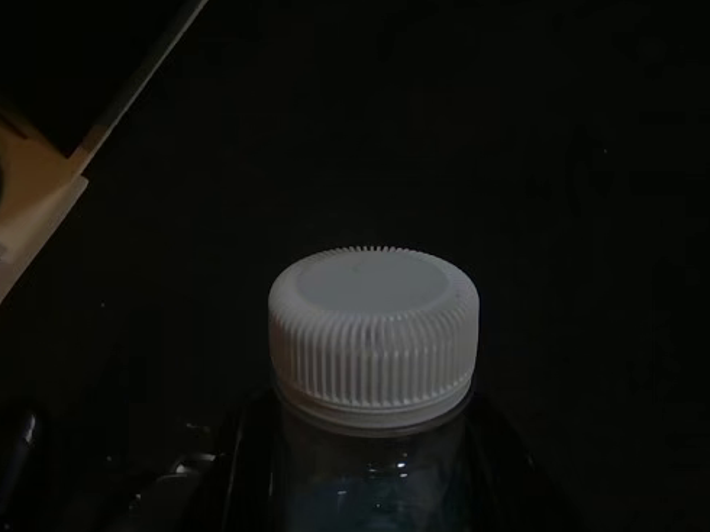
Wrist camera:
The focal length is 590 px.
Query: Does the ribbed white cap at (374, 332) fall at a range of less than 4 in from the camera? Return a boolean.
Result: true
Query: Who's closer to the camera, pixel (571, 281) or pixel (322, 455)?
Result: Pixel (322, 455) sits closer.
Query: Distance of pixel (52, 454) from the lens? Give it in inches.
Result: Close to 20.0 in.
Query: If I drew a straight line from pixel (322, 455) to pixel (458, 283), how long would it be? Give it in inches.
Result: Best guess: 1.1 in.
Query: Please report the distance between the lens and pixel (597, 390). Give it in inches.
Result: That's 21.4 in.
Query: Measure the straight-line distance from the ribbed white cap at (374, 332) to pixel (52, 454). Give it in inches.
Result: Somewhere around 21.5 in.
